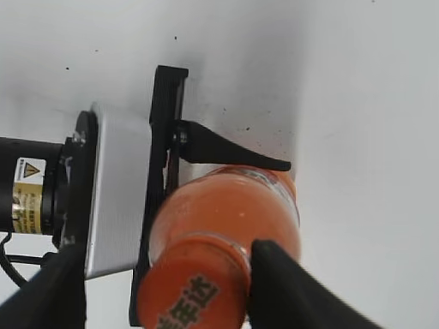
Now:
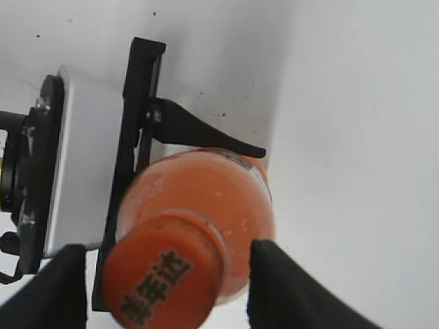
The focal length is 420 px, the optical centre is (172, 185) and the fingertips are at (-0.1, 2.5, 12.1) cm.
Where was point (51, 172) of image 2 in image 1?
[89, 199]
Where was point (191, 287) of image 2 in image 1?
[222, 308]
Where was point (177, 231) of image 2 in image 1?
[204, 256]
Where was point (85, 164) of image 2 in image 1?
[119, 191]
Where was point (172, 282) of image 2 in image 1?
[202, 305]
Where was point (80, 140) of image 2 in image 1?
[113, 168]
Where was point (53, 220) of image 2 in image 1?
[92, 244]
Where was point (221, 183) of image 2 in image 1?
[245, 204]
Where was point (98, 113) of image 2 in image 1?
[129, 143]
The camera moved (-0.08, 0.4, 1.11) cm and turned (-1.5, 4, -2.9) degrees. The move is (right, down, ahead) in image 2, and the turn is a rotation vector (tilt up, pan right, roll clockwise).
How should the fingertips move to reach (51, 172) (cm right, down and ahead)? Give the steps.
In image 1: (89, 199)
Lens distortion: small
Without the rotation = (89, 199) rotated by (1.5, -4, 2.9) degrees = (58, 183)
Disparity in y = 183 - 172 = 11 px
Pixels from centre = 183 - 185 = -2 px
Depth = (focal length * move down - pixels from centre * move ahead) / disparity = (420 * 0.4 - (-2) * 1.11) / 11 = (168 - (-2.22)) / 11 = 170.22 / 11 = 15.5 cm
Right of the camera = (x - centre x) * depth / focal length = (51 - 172) * 15.5 / 420 = -4.5 cm
Down from the camera = (y - centre y) * depth / focal length = (172 - 185) * 15.5 / 420 = -0.5 cm
Offset = (right, down, depth) - fingertips = (-4.5, -0.5, 15.5) - (-0.1, 2.5, 12.1) = (-4.4, -3.0, 3.4) cm
Between the fingers? no
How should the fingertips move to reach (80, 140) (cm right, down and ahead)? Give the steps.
In image 1: (113, 168)
Lens distortion: small
Without the rotation = (113, 168) rotated by (1.5, -4, 2.9) degrees = (84, 153)
Disparity in y = 153 - 140 = 13 px
Pixels from centre = 153 - 185 = -32 px
Depth = (focal length * move down - pixels from centre * move ahead) / disparity = (420 * 0.4 - (-32) * 1.11) / 13 = (168 - (-35.52)) / 13 = 203.52 / 13 = 15.7 cm
Right of the camera = (x - centre x) * depth / focal length = (80 - 172) * 15.7 / 420 = -3.4 cm
Down from the camera = (y - centre y) * depth / focal length = (140 - 185) * 15.7 / 420 = -1.7 cm
Offset = (right, down, depth) - fingertips = (-3.4, -1.7, 15.7) - (-0.1, 2.5, 12.1) = (-3.3, -4.2, 3.6) cm
Between the fingers? no
